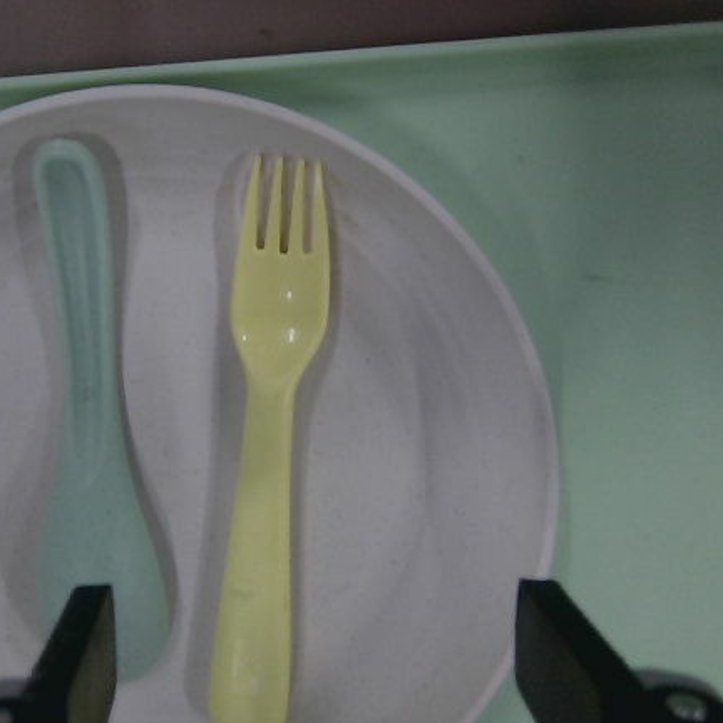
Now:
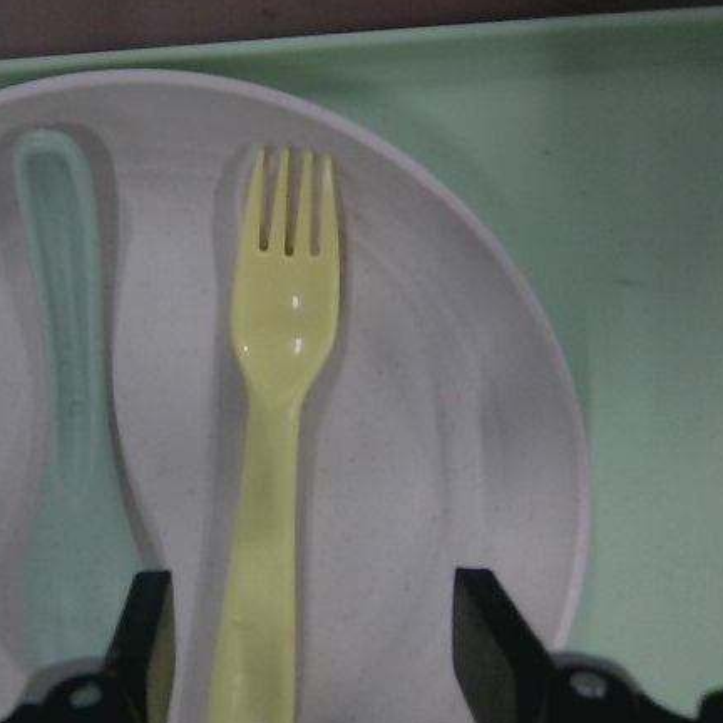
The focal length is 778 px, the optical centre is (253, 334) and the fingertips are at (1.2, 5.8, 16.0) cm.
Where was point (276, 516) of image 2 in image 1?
[272, 495]
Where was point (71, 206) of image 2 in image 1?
[85, 209]
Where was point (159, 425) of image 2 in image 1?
[165, 409]
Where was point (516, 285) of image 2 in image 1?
[489, 280]
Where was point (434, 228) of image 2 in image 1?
[415, 228]
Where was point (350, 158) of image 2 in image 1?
[338, 164]
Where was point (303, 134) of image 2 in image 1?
[296, 143]
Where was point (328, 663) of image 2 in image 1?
[322, 631]
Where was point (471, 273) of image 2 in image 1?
[449, 269]
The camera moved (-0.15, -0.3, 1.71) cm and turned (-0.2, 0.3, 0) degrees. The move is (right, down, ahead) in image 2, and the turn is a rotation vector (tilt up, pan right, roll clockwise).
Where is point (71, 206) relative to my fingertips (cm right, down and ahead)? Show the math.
In image 1: (85, 209)
Lens distortion: small
Corrected for the turn = (85, 209) rotated by (0.2, -0.3, 0) degrees = (81, 206)
Parallax in x = 81 − 71 = 10 px
Pixels from centre = 81 − 253 = -172 px
Depth = (focal length × move right − pixels from centre × move ahead) / parallax = (778 × (-0.15) − (-172) × 1.71) / 10 = (-116.7 − (-294.12)) / 10 = 177.42 / 10 = 17.7 cm
Right of the camera = (x − centre x) × depth / focal length = (71 − 253) × 17.7 / 778 = -4.1 cm
Down from the camera = (y − centre y) × depth / focal length = (206 − 334) × 17.7 / 778 = -2.9 cm
From the fingertips = (right, down, depth) − fingertips = (-4.1, -2.9, 17.7) − (1.2, 5.8, 16.0) = (-5.3, -8.7, 1.7) cm
If I closed now, would that point be between the fingertips? no
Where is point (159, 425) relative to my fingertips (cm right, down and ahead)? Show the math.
In image 1: (165, 409)
Lens distortion: small
Corrected for the turn = (165, 409) rotated by (0.2, -0.3, 0) degrees = (161, 406)
Parallax in y = 406 − 425 = -19 px
Pixels from centre = 406 − 334 = 72 px
Depth = (focal length × move down − pixels from centre × move ahead) / parallax = (778 × (-0.3) − 72 × 1.71) / (-19) = (-233.4 − 123.12) / (-19) = -356.52 / (-19) = 18.8 cm
Right of the camera = (x − centre x) × depth / focal length = (159 − 253) × 18.8 / 778 = -2.3 cm
Down from the camera = (y − centre y) × depth / focal length = (425 − 334) × 18.8 / 778 = 2.2 cm
From the fingertips = (right, down, depth) − fingertips = (-2.3, 2.2, 18.8) − (1.2, 5.8, 16.0) = (-3.5, -3.6, 2.8) cm
If I closed now, would that point be between the fingertips? no
